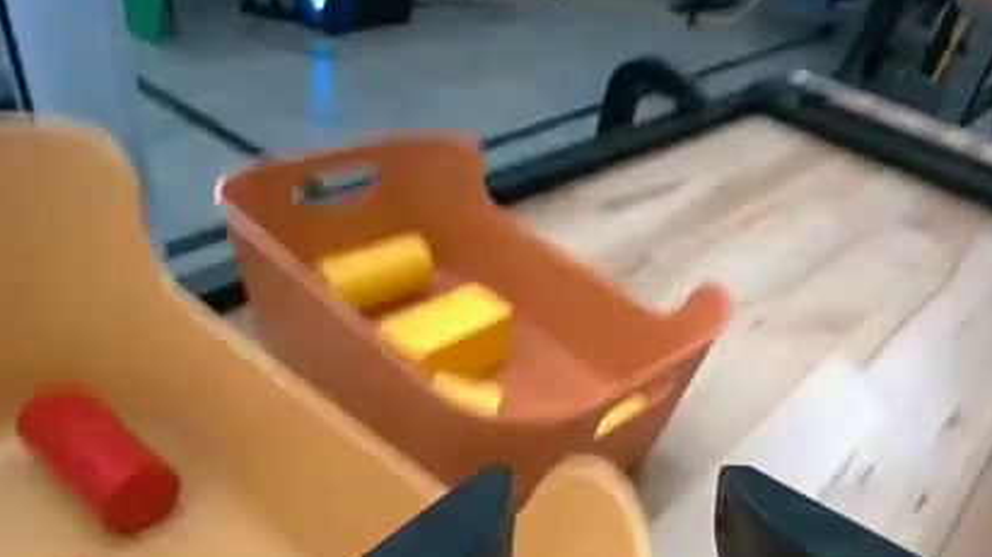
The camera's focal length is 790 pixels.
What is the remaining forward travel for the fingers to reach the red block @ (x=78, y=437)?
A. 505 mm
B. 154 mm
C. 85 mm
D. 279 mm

B

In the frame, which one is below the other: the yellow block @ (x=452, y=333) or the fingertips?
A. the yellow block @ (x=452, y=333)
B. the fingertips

B

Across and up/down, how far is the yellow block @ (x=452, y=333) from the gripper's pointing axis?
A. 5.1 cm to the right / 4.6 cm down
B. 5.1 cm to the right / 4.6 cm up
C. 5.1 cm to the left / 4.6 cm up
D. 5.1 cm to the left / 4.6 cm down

D

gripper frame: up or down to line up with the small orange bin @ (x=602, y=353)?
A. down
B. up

A

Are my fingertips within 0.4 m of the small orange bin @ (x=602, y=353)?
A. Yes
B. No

A

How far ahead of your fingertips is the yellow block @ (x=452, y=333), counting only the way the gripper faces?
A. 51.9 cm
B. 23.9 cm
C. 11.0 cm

B

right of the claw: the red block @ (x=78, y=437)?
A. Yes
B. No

B

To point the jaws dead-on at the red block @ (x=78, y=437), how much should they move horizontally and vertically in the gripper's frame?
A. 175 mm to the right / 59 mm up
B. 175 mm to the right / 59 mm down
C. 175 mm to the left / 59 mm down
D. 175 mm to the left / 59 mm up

C

